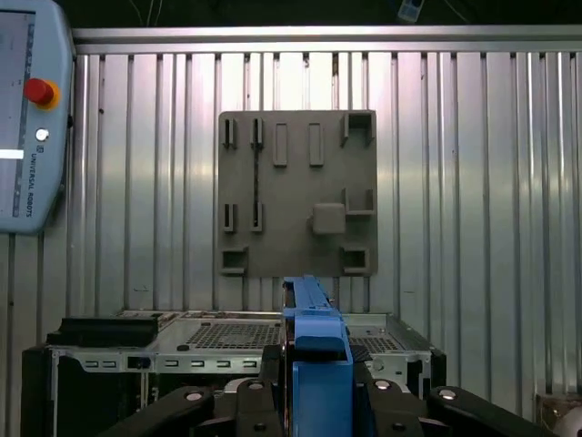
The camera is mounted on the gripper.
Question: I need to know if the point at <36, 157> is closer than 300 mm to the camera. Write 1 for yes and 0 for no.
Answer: 0

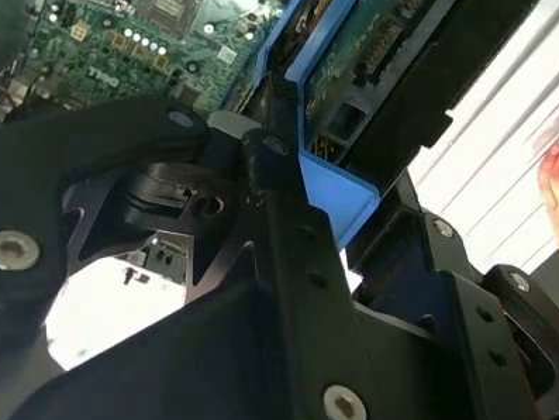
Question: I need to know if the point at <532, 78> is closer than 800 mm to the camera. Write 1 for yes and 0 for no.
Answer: 1

